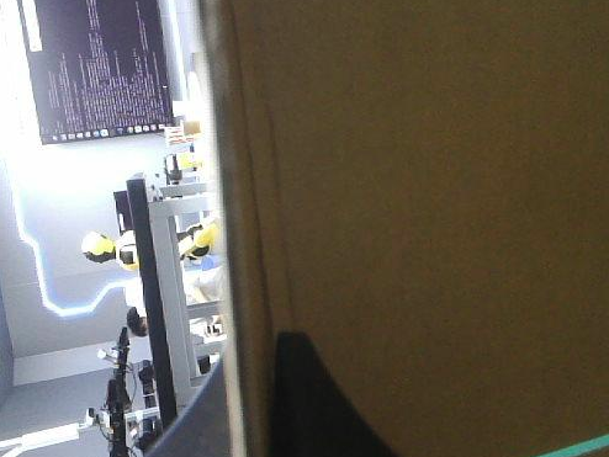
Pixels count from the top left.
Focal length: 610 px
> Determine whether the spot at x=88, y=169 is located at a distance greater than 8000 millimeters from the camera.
No.
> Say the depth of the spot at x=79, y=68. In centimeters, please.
432.0 centimeters.
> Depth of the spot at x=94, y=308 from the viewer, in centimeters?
456.9 centimeters.
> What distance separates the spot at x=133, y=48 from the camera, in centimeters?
435.5 centimeters.
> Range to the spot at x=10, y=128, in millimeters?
4305 millimeters.
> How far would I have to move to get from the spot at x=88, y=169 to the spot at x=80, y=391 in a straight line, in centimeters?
162.4 centimeters.
